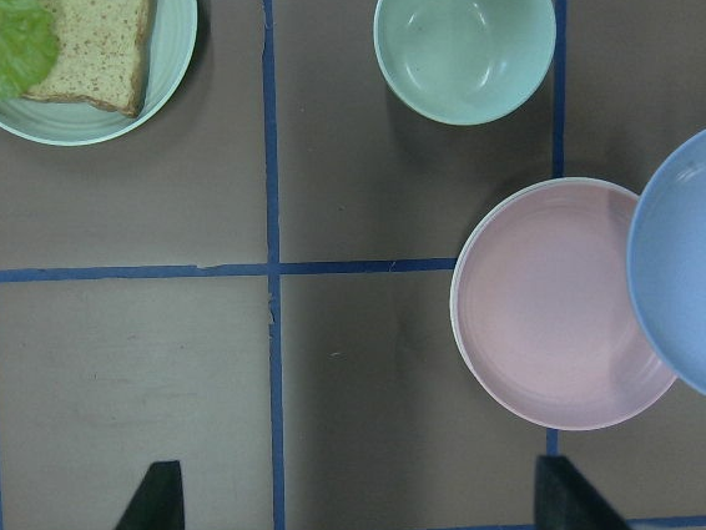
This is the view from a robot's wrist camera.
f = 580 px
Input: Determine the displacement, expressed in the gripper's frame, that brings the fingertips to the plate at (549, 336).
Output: right: 0.190 meters; down: 0.042 meters; forward: 0.335 meters
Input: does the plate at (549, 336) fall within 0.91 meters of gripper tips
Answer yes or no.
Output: yes
